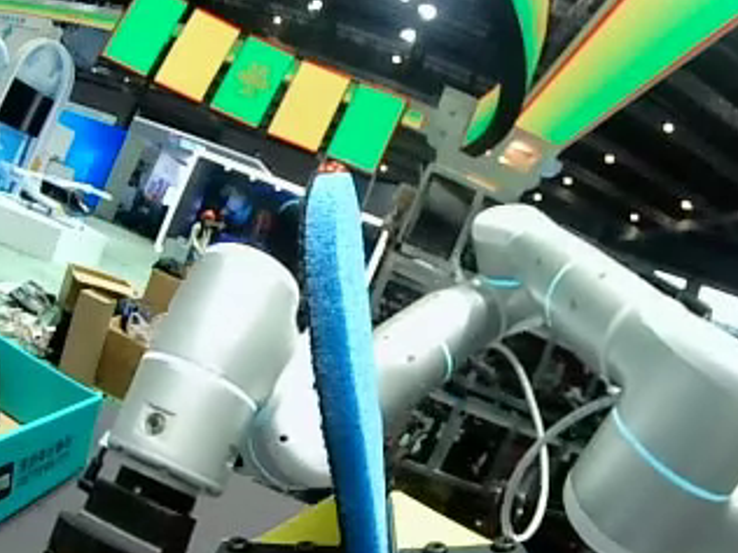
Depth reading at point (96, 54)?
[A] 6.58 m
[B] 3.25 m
[A]
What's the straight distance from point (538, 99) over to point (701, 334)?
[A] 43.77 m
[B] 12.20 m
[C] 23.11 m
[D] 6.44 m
[D]
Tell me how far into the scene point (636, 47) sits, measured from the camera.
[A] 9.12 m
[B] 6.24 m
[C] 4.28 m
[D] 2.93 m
[C]
